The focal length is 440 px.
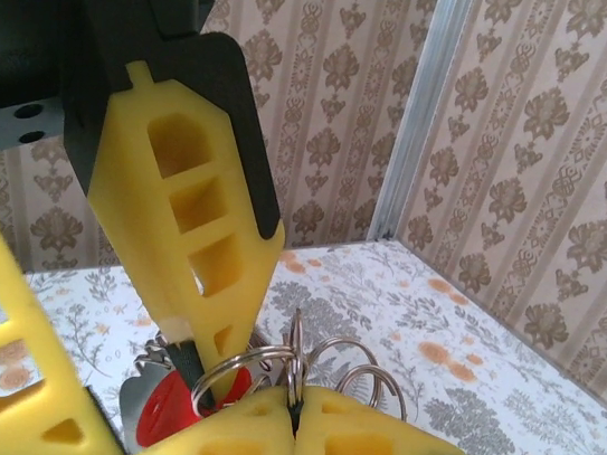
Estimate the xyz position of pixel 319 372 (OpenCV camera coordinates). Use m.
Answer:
(0.018, 0.168, 0.498)

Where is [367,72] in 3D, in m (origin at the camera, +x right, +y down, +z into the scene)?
(0.106, -0.260, 0.744)

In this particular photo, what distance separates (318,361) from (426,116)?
0.515m

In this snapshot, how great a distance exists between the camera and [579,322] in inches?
23.85

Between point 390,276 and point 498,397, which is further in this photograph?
point 390,276

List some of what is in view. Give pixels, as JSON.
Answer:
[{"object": "keyring", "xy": [253, 359]}]

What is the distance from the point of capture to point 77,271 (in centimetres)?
57.5

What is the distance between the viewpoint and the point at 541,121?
0.643 meters

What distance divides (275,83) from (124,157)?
0.639m

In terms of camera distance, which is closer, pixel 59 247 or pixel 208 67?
pixel 208 67

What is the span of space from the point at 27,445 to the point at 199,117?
2.34 inches

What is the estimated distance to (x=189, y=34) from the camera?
0.245 ft

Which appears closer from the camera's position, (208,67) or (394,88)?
(208,67)

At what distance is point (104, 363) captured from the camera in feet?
1.469

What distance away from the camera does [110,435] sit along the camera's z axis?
2.87 inches

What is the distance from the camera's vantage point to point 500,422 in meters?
0.485

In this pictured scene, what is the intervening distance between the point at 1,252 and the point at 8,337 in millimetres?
12

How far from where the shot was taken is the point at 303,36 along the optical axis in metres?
0.663
